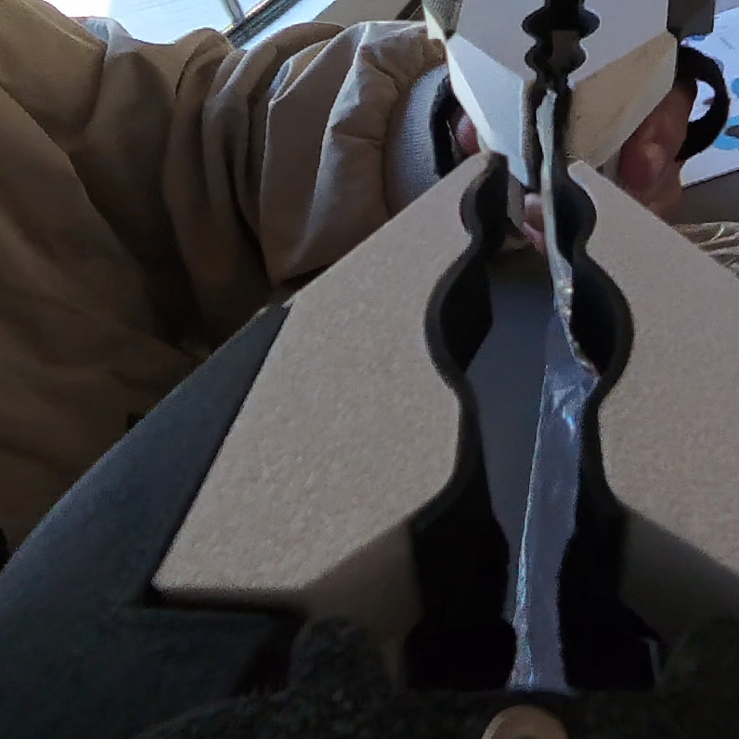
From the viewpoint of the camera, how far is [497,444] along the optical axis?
27.2 centimetres

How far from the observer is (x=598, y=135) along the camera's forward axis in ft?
0.495

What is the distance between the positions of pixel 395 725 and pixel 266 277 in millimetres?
387

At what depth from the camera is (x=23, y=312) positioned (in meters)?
0.390

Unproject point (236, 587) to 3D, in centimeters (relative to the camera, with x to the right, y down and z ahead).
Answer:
(-1.0, 1.7, 7.2)

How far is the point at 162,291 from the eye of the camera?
1.519ft

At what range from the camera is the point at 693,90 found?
0.743ft

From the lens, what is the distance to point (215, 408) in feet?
0.292

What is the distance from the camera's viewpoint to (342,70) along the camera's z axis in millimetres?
384

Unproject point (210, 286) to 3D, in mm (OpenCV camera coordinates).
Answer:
(-81, -51, 438)

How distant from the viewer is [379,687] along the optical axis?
6.3 centimetres

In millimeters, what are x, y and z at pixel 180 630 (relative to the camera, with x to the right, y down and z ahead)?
(-14, 20, 70)

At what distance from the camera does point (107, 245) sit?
0.424 meters
